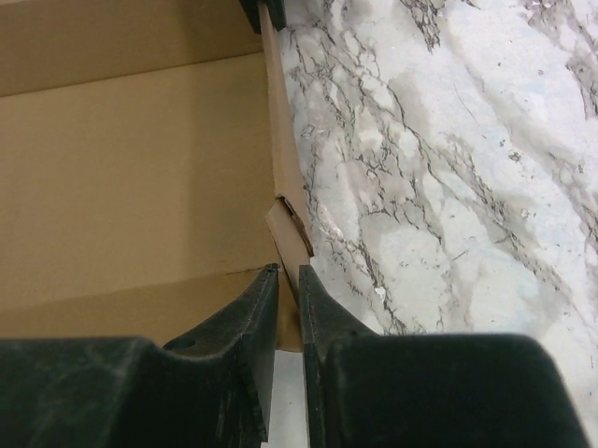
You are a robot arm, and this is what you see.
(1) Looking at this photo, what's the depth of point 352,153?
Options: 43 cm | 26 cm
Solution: 26 cm
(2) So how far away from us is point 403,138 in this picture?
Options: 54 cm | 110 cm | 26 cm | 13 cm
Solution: 26 cm
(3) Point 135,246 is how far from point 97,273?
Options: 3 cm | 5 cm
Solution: 3 cm
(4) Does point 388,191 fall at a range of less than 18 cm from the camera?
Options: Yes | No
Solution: No
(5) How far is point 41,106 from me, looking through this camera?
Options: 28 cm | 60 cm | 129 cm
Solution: 28 cm
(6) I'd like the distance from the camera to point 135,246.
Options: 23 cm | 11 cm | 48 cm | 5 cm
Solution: 23 cm
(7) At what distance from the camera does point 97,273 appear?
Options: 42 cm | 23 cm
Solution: 23 cm
